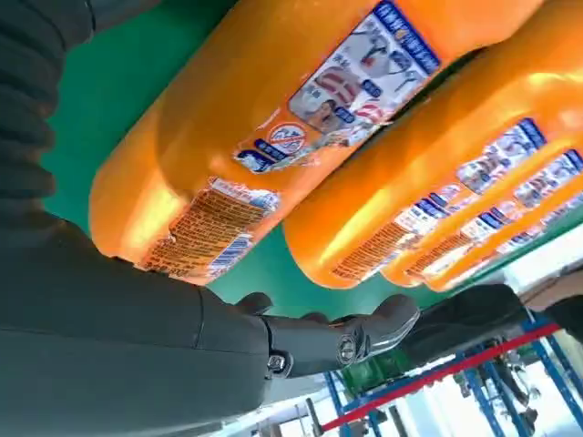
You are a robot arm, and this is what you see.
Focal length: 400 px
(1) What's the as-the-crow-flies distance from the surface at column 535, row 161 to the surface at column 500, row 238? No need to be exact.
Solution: 11 centimeters
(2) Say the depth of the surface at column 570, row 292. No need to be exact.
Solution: 109 centimeters
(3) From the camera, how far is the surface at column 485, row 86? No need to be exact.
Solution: 23 centimeters
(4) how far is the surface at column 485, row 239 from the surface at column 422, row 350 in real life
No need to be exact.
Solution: 67 centimeters
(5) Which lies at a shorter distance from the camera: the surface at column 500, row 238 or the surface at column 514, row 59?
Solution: The surface at column 514, row 59
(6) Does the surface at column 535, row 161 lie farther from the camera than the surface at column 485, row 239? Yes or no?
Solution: No
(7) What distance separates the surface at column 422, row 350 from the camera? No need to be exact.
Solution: 93 centimeters
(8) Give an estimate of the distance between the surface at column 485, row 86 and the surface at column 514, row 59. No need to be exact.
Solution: 2 centimeters
